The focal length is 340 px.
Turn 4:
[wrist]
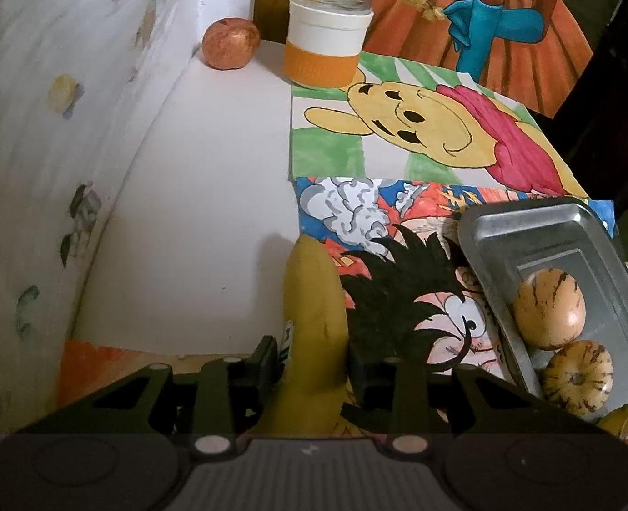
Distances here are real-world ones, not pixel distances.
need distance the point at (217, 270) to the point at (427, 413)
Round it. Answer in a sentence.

I'd say 15 cm.

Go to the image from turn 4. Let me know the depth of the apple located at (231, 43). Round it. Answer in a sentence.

I'd estimate 29 cm.

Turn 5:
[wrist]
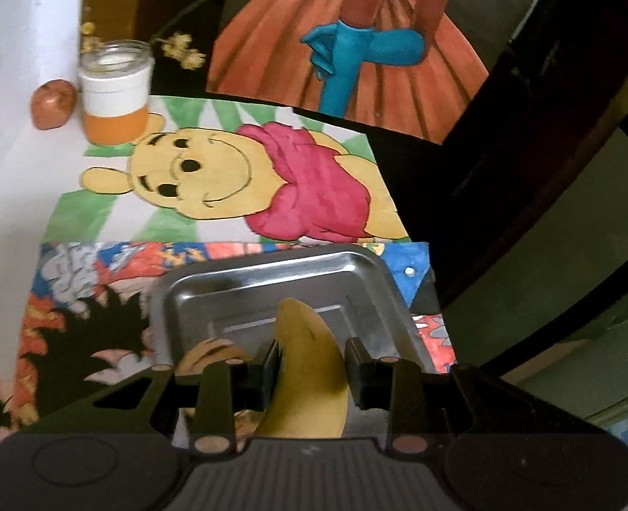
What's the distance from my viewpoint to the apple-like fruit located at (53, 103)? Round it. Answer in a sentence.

The camera is 28 cm from the apple-like fruit located at (53, 103).

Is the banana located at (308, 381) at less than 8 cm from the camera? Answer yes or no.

No

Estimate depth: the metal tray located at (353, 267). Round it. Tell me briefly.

Depth: 30 cm.

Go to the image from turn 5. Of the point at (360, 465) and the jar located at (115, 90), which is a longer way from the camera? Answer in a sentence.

That would be the jar located at (115, 90).

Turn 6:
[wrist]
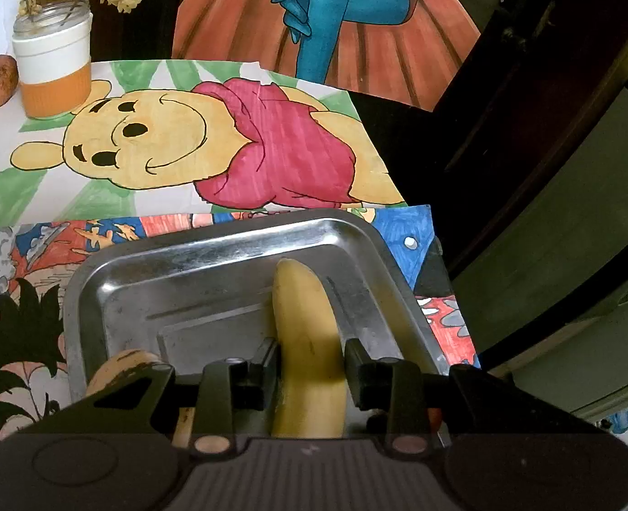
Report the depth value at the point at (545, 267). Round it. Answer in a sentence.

The point at (545, 267) sits about 59 cm away.

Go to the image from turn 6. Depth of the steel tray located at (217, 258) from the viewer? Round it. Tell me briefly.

Close to 20 cm.

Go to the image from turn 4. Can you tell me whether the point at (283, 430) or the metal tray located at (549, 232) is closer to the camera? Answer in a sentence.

The point at (283, 430) sits closer.

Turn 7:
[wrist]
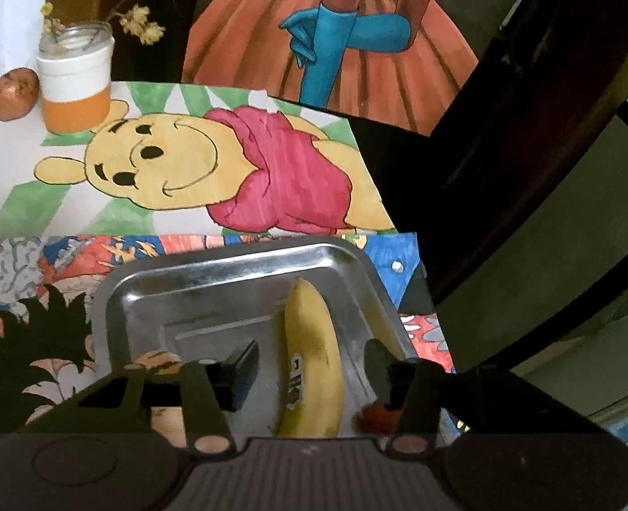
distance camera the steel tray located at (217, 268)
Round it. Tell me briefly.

23 cm, roughly.

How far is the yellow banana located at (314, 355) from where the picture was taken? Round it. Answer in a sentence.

Its depth is about 19 cm.

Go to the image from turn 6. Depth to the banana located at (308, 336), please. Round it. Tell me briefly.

Roughly 15 cm.

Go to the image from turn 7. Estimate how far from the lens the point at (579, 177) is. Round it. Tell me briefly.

Somewhere near 52 cm.

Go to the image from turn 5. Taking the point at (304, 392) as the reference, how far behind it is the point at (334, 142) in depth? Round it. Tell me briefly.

33 cm more distance.

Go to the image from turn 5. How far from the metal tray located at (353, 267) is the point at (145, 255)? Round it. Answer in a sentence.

It's about 18 cm.

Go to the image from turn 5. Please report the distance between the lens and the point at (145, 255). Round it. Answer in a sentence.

It's about 25 cm away.

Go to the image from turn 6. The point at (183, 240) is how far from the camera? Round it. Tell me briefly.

Close to 19 cm.

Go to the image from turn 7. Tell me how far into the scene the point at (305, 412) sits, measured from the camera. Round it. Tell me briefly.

17 cm from the camera.

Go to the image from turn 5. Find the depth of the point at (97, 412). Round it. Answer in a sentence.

The depth is 6 cm.

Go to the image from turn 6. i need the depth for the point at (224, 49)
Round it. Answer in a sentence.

Its depth is about 52 cm.

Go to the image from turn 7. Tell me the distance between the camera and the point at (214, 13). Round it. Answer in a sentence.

I'd estimate 46 cm.

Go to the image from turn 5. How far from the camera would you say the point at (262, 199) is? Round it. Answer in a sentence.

It's about 34 cm away.

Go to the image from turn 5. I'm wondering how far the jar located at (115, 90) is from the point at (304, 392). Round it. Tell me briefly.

Straight line: 33 cm.

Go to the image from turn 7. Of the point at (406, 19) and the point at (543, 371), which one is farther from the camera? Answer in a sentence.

It's the point at (543, 371).

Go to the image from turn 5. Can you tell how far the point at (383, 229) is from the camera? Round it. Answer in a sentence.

Its depth is about 37 cm.

